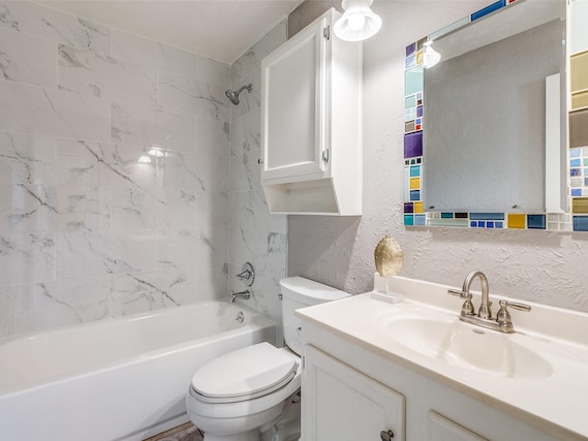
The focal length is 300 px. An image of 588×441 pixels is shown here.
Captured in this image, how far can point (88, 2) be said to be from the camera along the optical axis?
5.76 feet

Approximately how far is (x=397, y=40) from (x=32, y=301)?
247 centimetres

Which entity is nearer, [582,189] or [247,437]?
[582,189]

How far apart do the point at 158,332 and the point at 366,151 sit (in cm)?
191

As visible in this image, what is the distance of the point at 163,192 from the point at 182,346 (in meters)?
1.16

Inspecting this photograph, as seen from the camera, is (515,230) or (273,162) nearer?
(515,230)

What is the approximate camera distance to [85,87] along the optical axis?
6.31 ft

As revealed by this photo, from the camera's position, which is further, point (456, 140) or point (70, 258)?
point (70, 258)

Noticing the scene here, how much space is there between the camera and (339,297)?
140 cm

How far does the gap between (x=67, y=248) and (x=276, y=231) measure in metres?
1.37

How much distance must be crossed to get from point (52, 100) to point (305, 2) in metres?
1.70

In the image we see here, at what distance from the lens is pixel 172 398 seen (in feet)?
5.14

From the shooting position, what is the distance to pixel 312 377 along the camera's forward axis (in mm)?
997

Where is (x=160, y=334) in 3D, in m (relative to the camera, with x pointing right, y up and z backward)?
(-0.99, -0.84, -2.15)

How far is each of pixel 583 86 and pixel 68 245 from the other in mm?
2551

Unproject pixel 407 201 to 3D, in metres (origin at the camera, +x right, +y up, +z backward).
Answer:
(0.47, 0.08, -1.25)

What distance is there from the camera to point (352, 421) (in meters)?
0.85

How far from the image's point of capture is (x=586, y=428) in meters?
0.50

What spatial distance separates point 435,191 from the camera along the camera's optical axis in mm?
1172

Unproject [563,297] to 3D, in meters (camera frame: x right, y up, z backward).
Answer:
(0.77, -0.22, -0.89)

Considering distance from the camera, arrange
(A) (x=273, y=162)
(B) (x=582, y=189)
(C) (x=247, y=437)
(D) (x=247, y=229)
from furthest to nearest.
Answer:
(D) (x=247, y=229) > (A) (x=273, y=162) > (C) (x=247, y=437) > (B) (x=582, y=189)

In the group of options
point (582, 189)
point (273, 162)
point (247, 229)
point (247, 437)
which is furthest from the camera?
point (247, 229)

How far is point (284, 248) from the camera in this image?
1.95 meters
